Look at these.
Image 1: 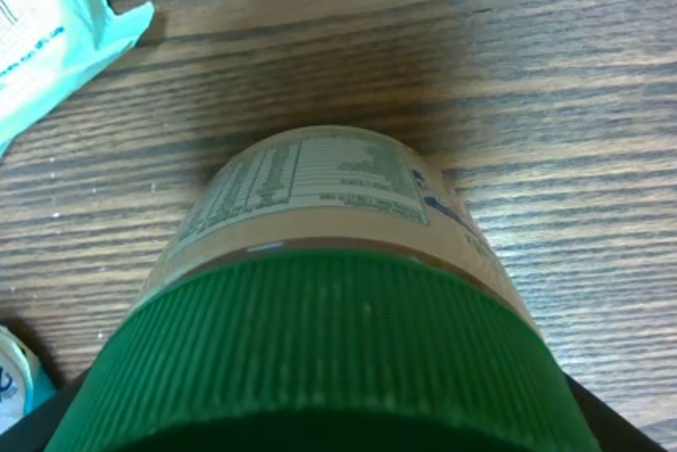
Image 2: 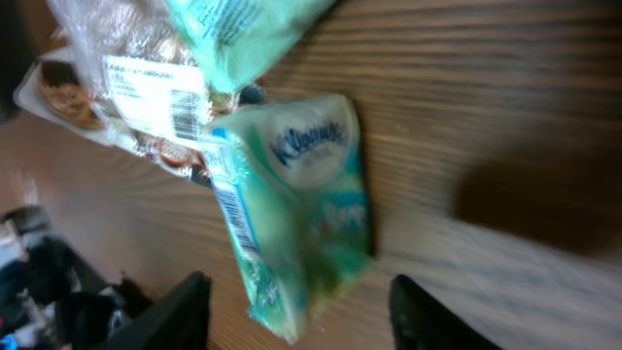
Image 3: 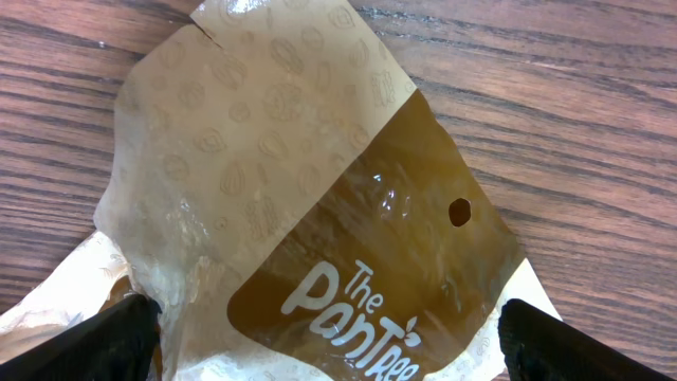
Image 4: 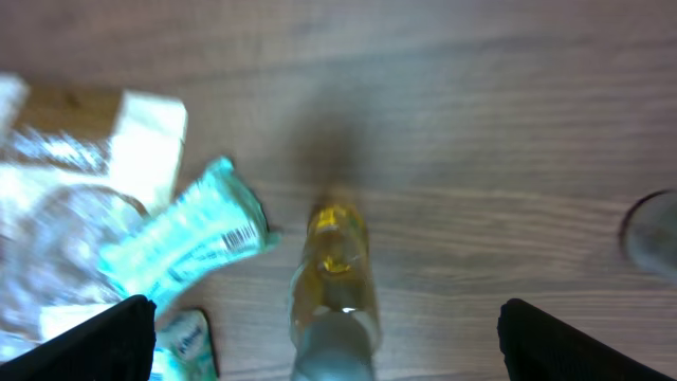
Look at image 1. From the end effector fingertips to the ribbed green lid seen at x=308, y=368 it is 1.8 inches.
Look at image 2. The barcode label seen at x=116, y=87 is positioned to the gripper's left.
